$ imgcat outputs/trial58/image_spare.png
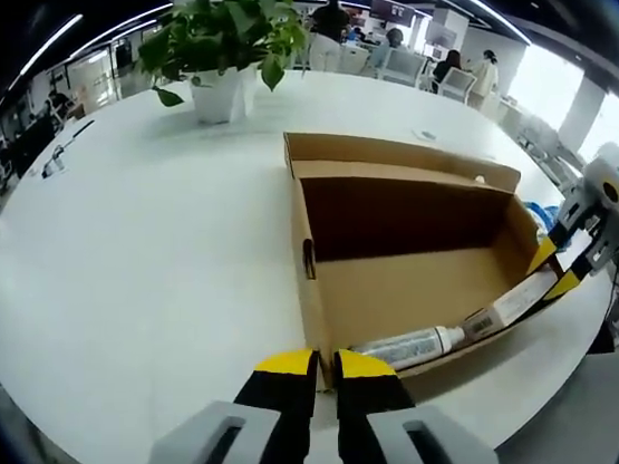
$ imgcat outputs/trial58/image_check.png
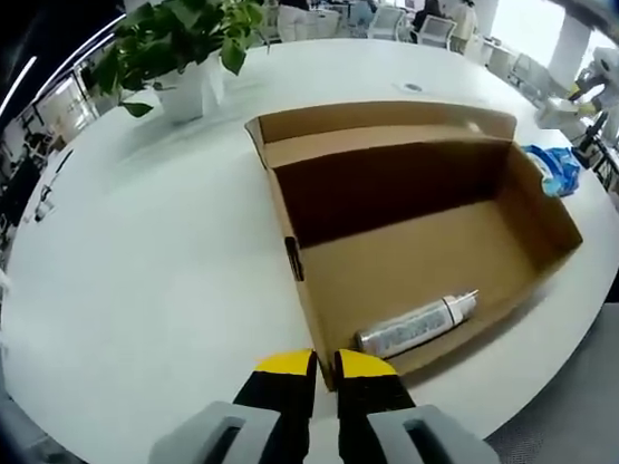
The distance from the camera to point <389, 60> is 551 millimeters.
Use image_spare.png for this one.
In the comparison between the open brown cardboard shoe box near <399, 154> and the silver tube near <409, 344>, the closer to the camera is the silver tube.
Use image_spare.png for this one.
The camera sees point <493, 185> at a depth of 266 millimeters.
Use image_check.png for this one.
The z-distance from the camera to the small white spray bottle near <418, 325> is 158 millimeters.
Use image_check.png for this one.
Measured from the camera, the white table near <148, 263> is 238 millimeters away.
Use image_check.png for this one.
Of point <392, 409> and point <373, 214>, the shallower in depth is point <392, 409>.
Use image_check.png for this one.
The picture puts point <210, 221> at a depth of 262 millimeters.
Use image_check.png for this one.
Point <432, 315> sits 161 millimeters from the camera.
